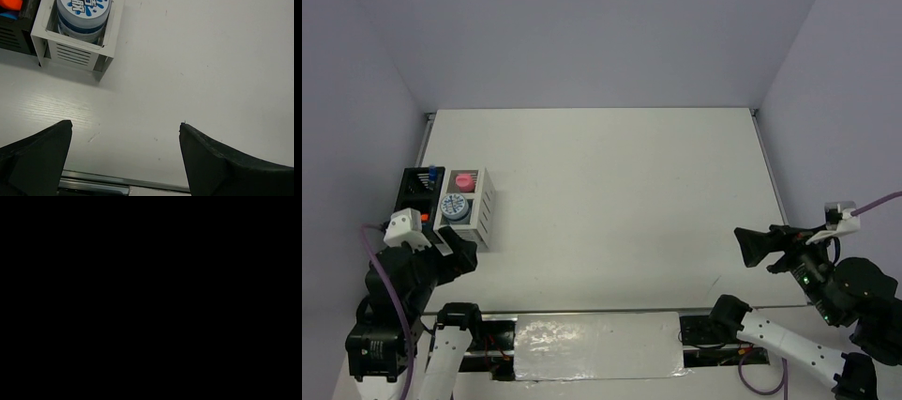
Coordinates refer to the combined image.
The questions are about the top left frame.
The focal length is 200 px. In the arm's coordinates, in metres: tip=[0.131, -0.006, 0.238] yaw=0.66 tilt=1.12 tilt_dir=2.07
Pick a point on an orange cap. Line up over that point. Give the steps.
Orange cap: at (9, 1)
Spot straight below the gripper: (90, 136)
Offset right in the image ≈ -0.122 m
Offset up in the image ≈ 0.161 m
Image right, in the arm's axes = (cos(yaw), sin(yaw)) = (cos(0.66), sin(0.66)) = (0.790, 0.613)
Image up, in the arm's axes = (-sin(yaw), cos(yaw)) = (-0.613, 0.790)
Move = offset right × image right + offset up × image up = -0.122 × (0.790, 0.613) + 0.161 × (-0.613, 0.790) = (-0.195, 0.052) m
Goal = tip + move = (0.131, -0.006) + (-0.195, 0.052) = (-0.064, 0.046) m
Distance to move = √((-0.195)² + 0.052²) = 0.202 m
Lined up to begin with (within 0.02 m)? 0.202 ≥ 0.02, so no
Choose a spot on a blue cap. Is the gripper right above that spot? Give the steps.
Blue cap: at (6, 15)
Spot straight below the gripper: (90, 136)
Offset right in the image ≈ -0.124 m
Offset up in the image ≈ 0.143 m
Image right, in the arm's axes = (cos(yaw), sin(yaw)) = (cos(0.66), sin(0.66)) = (0.790, 0.613)
Image up, in the arm's axes = (-sin(yaw), cos(yaw)) = (-0.613, 0.790)
Move = offset right × image right + offset up × image up = -0.124 × (0.790, 0.613) + 0.143 × (-0.613, 0.790) = (-0.186, 0.037) m
Goal = tip + move = (0.131, -0.006) + (-0.186, 0.037) = (-0.055, 0.031) m
Distance to move = √((-0.186)² + 0.037²) = 0.190 m
Lined up (within 0.02 m)? 0.190 ≥ 0.02, so no
